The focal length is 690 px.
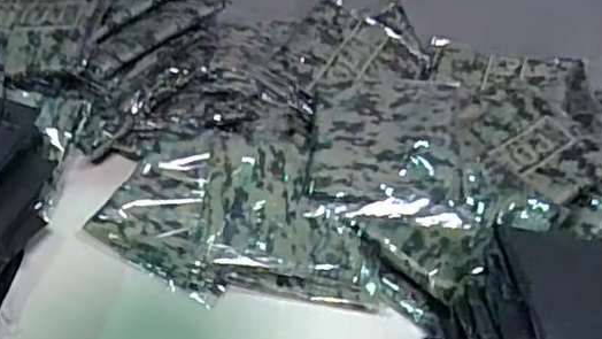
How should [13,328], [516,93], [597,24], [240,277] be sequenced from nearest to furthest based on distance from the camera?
[13,328], [240,277], [516,93], [597,24]

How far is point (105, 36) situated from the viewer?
59.8 centimetres

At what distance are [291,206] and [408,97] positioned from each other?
0.487 ft

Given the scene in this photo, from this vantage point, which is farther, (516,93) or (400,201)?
(516,93)

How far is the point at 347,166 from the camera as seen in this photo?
1.900 feet

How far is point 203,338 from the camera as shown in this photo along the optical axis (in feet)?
1.62

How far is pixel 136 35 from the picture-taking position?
23.71 inches

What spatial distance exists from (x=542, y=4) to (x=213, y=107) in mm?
354

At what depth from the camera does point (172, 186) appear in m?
0.57

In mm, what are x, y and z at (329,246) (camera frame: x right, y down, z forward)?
(22, 61, 550)

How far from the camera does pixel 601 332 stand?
0.42 meters

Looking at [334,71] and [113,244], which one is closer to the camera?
[113,244]

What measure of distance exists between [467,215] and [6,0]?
452mm

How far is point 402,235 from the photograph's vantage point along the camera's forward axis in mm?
554

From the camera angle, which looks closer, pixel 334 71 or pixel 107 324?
pixel 107 324

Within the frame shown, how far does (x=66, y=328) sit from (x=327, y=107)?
0.937ft

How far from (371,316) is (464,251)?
0.283ft

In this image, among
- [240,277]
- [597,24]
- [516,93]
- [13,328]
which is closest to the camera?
[13,328]

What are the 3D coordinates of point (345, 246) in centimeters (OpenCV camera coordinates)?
(3.4, 6.1, 55.1)

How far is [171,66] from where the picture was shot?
603mm

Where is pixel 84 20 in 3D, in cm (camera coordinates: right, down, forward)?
(-18.9, -13.1, 59.8)

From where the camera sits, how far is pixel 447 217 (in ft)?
1.83

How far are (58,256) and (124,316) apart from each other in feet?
0.26
